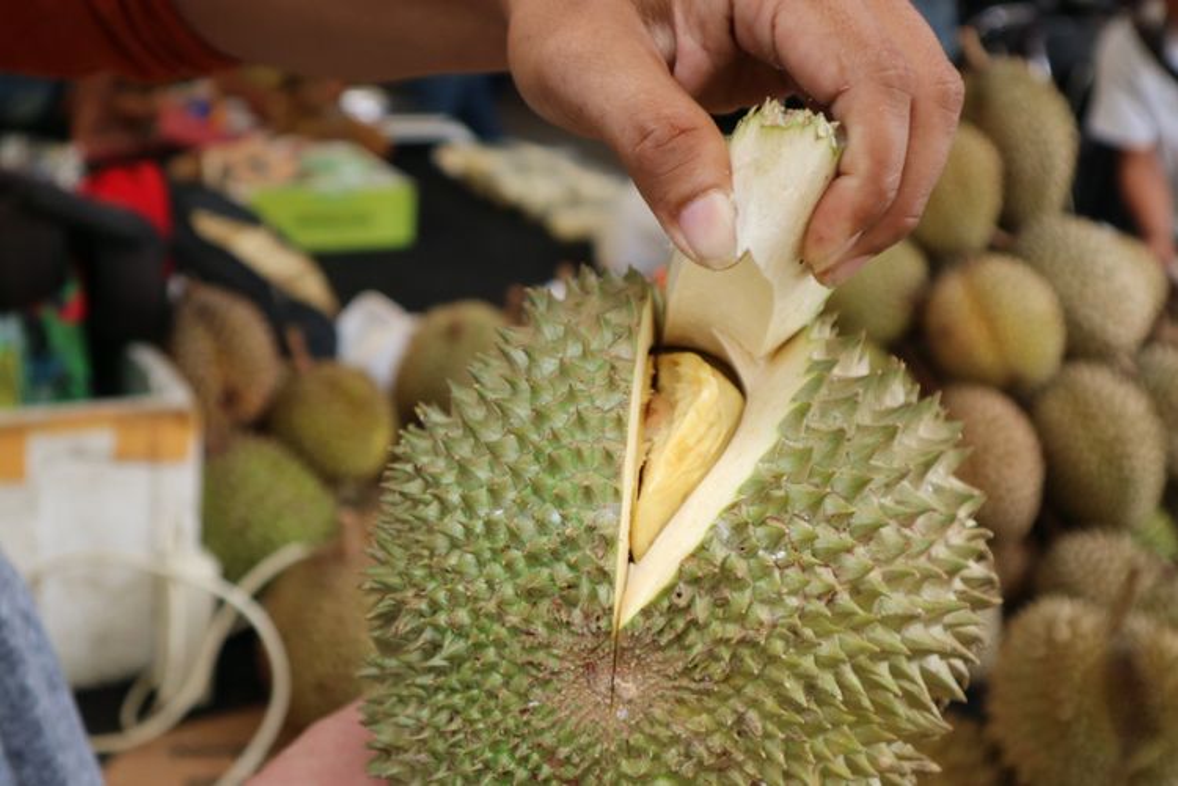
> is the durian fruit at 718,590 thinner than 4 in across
no
